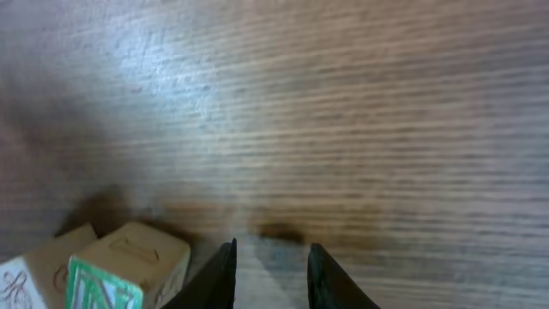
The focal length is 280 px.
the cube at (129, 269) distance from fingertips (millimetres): 48
